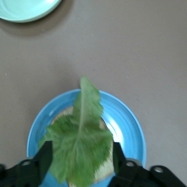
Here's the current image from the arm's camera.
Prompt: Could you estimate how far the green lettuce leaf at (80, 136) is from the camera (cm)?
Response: 24.2

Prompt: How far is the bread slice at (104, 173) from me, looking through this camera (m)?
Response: 0.249

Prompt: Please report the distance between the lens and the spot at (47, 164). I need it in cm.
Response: 13.7

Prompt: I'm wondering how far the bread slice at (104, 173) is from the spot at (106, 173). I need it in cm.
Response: 0.4

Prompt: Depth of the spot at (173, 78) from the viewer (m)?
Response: 0.285

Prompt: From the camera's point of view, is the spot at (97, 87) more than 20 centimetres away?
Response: Yes.

